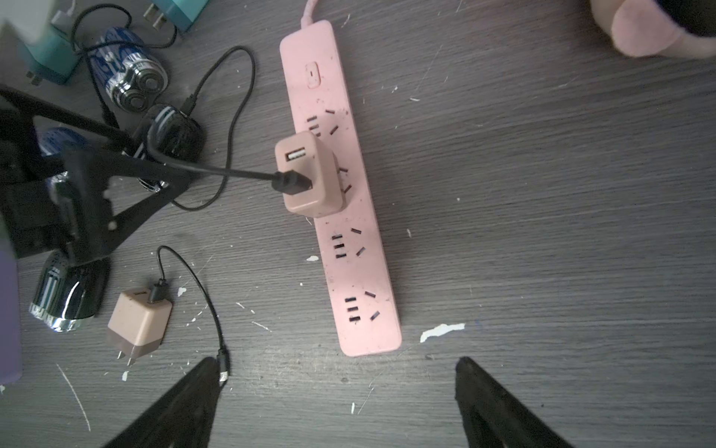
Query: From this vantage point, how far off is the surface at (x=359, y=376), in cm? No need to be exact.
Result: 20 centimeters
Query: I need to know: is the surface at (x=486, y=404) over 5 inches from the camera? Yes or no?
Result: no
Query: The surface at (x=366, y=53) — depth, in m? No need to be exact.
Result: 0.21 meters
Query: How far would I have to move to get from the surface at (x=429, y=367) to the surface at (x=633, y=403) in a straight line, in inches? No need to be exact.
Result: 5 inches
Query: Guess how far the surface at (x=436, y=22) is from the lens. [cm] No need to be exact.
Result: 20 centimeters
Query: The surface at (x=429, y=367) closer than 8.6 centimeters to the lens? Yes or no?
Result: no
